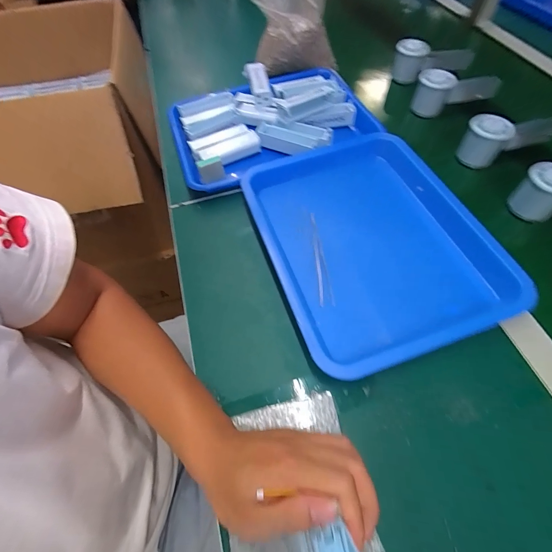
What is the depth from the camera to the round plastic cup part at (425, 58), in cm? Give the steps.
Opposite edges: (395, 47), (473, 59)
Physical span parallel to the image plane ≈ 16.0 cm
Apparent span = sqrt((473 - 395)^2 + (59 - 47)^2) = 79 px
Focal length ≈ 300 px
Distance from the camera = focal length * physical span / apparent span = 300 * 16.0 / 79 = 60.8 cm
